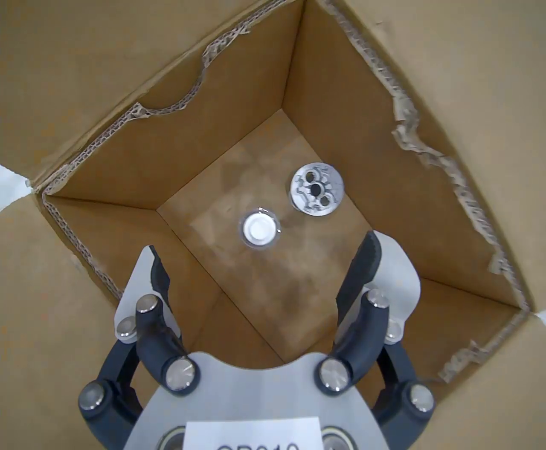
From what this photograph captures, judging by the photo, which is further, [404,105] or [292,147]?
[292,147]

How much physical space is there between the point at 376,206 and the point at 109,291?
0.877ft

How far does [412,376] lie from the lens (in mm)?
70

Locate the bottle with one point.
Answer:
[258, 228]

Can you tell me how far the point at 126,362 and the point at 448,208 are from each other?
0.218m

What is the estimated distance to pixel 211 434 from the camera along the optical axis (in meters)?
0.046

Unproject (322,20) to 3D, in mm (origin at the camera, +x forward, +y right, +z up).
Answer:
(134, 39, 143)

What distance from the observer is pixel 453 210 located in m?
0.150

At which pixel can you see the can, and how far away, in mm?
(317, 187), 264 mm

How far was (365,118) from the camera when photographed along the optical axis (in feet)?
0.543

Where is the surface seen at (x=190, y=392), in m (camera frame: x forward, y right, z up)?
(0.053, -0.020, -0.045)

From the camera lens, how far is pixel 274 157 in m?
0.285

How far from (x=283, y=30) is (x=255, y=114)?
10.3 cm

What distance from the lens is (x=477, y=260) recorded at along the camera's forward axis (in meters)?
0.158

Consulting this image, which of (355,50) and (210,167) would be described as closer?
(355,50)

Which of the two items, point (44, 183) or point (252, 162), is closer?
point (44, 183)

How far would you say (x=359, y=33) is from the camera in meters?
0.126

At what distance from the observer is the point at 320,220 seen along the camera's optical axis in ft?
0.953

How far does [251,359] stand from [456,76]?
31.2 centimetres
